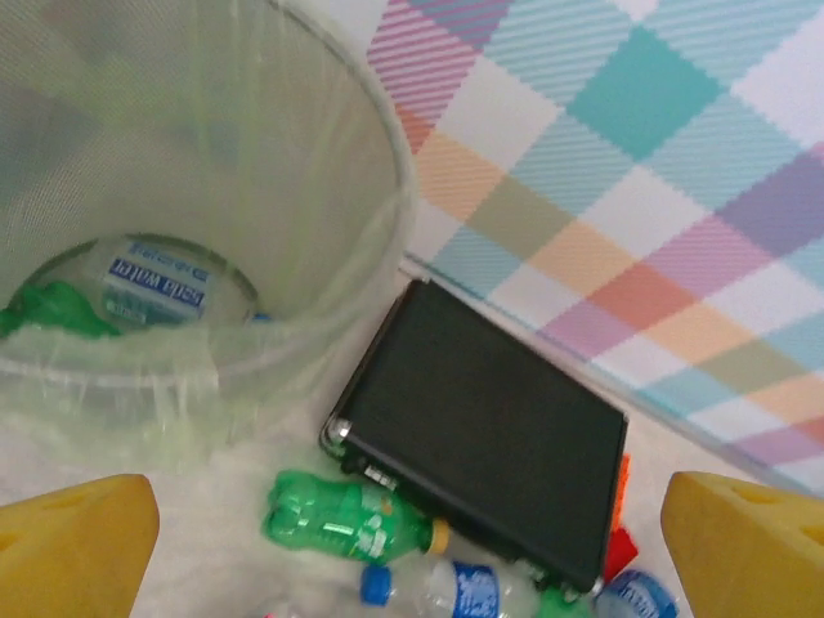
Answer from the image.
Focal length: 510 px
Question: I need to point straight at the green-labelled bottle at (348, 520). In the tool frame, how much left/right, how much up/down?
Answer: Left: 4.6 centimetres, then down: 25.8 centimetres

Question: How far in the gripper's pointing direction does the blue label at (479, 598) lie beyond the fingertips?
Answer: About 20.6 centimetres

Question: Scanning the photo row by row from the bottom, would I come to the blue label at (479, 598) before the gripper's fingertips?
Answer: Yes

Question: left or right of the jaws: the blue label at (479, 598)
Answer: Right

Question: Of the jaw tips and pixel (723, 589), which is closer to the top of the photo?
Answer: The jaw tips

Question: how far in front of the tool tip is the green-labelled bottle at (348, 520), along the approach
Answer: About 22.3 centimetres

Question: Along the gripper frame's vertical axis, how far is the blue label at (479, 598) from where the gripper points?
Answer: Down: 33.1 centimetres

